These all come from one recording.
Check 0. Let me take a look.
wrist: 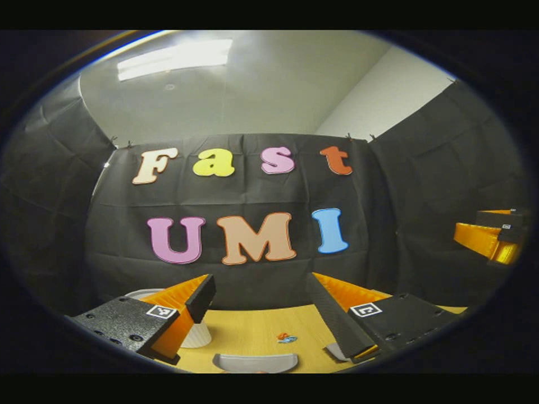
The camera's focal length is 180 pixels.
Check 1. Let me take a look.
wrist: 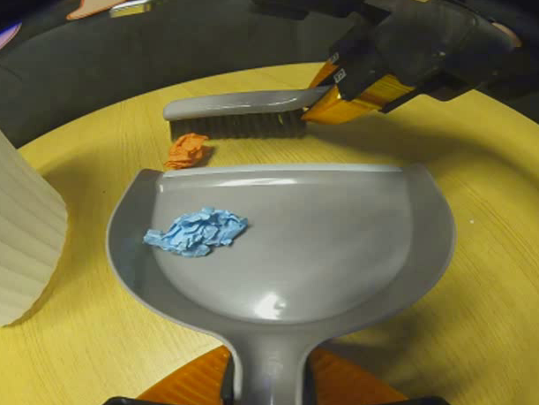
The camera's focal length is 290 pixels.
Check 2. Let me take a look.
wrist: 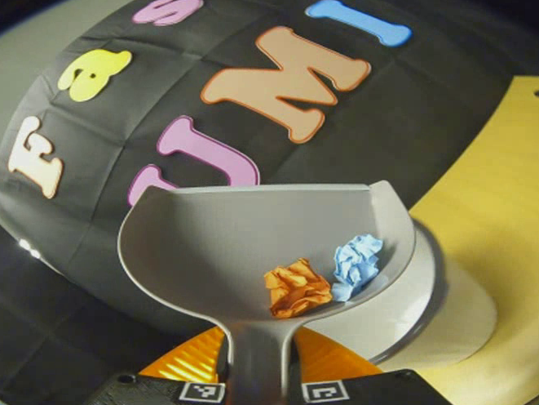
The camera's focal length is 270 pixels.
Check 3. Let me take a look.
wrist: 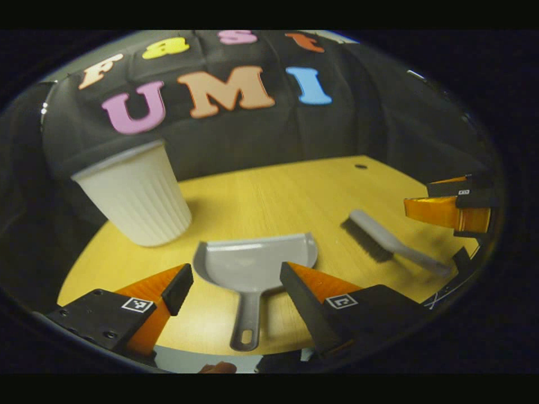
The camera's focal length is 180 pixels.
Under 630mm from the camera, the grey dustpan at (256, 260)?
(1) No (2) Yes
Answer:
2
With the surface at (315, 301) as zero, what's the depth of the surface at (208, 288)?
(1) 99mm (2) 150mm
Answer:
2
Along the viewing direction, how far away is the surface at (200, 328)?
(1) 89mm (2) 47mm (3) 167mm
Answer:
3
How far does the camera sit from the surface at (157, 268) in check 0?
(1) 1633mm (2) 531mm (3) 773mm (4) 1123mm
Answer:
2
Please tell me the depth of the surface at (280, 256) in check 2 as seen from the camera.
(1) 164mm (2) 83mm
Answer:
1
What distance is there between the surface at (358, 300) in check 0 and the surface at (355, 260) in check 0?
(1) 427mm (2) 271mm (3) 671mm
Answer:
3
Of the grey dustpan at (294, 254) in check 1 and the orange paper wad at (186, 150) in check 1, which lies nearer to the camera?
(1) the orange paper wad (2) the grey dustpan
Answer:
2
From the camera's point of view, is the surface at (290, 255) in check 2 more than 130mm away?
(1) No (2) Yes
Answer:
2
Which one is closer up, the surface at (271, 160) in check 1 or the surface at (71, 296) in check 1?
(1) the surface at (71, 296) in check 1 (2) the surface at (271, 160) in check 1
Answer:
1
